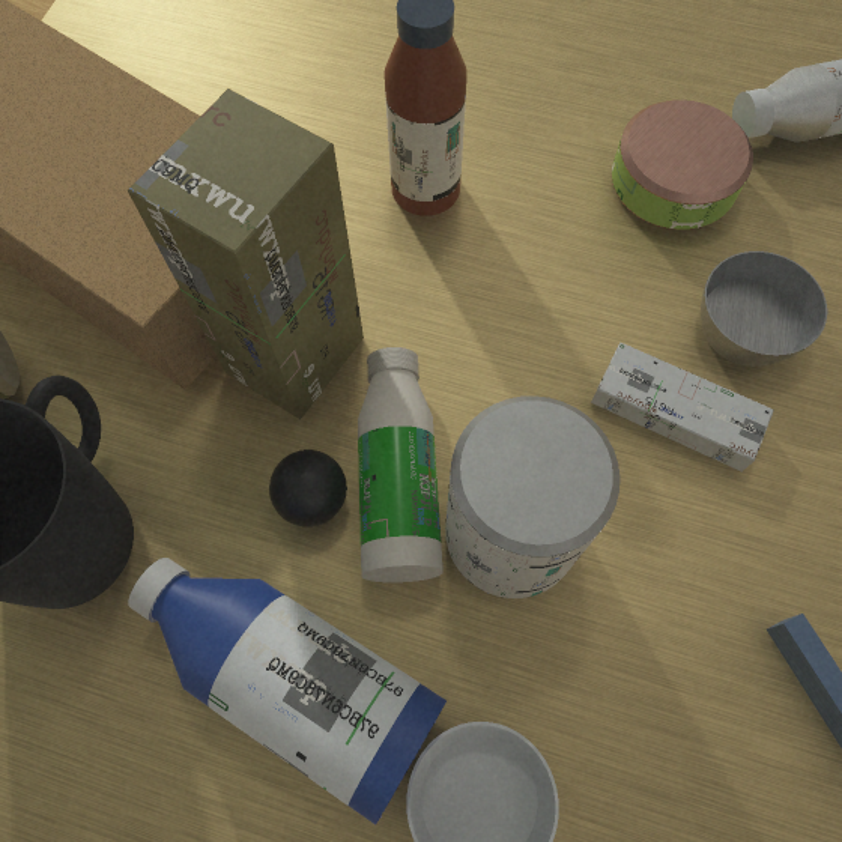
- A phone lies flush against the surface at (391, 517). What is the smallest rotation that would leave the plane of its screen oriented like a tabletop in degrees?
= 10
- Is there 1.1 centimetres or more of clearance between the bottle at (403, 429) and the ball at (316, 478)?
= no
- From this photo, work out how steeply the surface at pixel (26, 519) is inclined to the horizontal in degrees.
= 0
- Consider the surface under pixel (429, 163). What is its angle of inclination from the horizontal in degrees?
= 90
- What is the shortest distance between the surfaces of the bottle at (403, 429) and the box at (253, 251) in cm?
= 1.8
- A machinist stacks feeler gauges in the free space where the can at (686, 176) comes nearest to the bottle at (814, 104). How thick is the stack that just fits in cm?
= 1.0
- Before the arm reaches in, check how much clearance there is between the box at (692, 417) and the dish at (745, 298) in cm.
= 2.4
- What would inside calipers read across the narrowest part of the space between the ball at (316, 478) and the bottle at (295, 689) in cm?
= 3.5
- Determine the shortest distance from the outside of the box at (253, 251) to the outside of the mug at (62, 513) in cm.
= 6.8
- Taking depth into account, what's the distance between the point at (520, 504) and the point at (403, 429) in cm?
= 10.5
